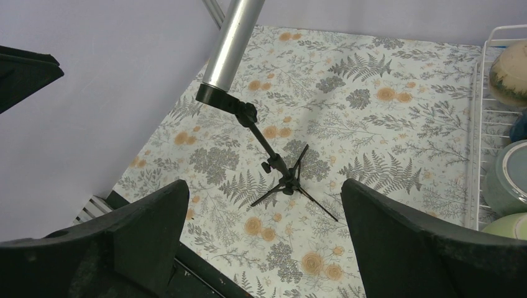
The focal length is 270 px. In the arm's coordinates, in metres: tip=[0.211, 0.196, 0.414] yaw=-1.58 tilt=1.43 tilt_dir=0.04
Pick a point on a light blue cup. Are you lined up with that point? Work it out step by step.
Light blue cup: at (504, 189)
Going straight down, the gripper lands at: (347, 273)
Gap right in the image ≈ 0.227 m
Gap up in the image ≈ 0.078 m
Image right, in the arm's axes = (cos(yaw), sin(yaw)) = (cos(-1.58), sin(-1.58)) = (-0.009, -1.000)
Image up, in the arm's axes = (-sin(yaw), cos(yaw)) = (1.000, -0.009)
Move = gap right · image right + gap up · image up = 0.227 · (-0.009, -1.000) + 0.078 · (1.000, -0.009) = (0.076, -0.228) m
New position = tip + move = (0.211, 0.196) + (0.076, -0.228) = (0.287, -0.032) m
Distance to move = √(0.076² + (-0.228)²) = 0.240 m
Lined up (within 0.02 m)? 0.240 ≥ 0.02, so no
